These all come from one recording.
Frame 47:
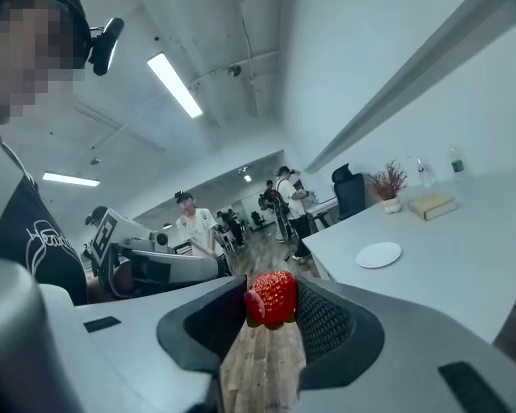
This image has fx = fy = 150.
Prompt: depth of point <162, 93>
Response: It's roughly 1.91 m from the lens.

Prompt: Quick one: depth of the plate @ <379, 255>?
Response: Depth: 0.40 m.

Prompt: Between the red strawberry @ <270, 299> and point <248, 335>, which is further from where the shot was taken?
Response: Point <248, 335>, I'd say.

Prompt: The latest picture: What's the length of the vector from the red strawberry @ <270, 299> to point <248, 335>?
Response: Straight line: 1.64 m.

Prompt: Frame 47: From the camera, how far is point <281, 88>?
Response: Close to 2.22 m.

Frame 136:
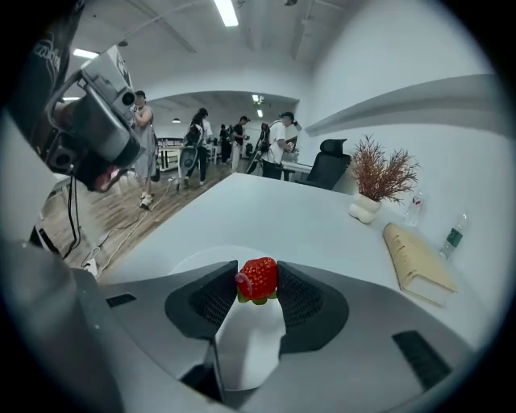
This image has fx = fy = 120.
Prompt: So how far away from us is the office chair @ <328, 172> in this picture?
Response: Looks like 1.07 m.

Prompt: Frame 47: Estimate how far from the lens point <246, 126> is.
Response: The depth is 3.27 m.

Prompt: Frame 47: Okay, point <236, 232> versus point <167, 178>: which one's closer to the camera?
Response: Should be point <167, 178>.

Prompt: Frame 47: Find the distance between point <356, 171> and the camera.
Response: It's 1.55 m away.

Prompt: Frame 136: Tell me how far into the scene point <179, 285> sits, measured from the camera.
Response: Depth: 0.05 m.

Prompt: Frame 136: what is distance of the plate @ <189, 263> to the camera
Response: That's 0.13 m.

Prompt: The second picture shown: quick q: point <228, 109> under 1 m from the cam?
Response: No.

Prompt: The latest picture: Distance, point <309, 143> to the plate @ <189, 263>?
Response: Straight line: 2.72 m.

